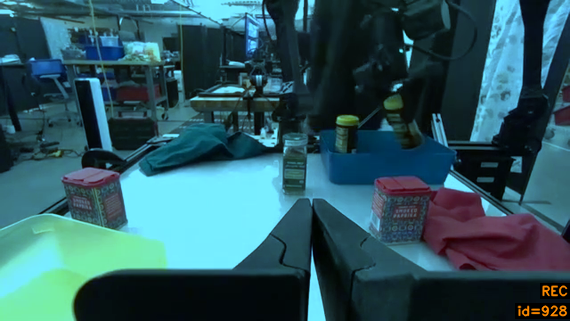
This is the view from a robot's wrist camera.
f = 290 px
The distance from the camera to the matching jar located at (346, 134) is 0.59 metres.
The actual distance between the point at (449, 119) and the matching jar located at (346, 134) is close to 3.27 metres.
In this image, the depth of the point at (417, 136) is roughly 0.59 metres.
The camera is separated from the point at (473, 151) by 0.79 metres.
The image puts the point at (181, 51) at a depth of 4.56 metres.
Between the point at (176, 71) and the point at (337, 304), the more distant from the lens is the point at (176, 71).
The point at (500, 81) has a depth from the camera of 2.90 metres.
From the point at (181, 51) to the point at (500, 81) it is 4.29 metres.
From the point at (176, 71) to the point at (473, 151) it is 5.41 metres.
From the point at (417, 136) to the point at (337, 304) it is 0.58 metres.
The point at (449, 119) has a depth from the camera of 3.31 metres.
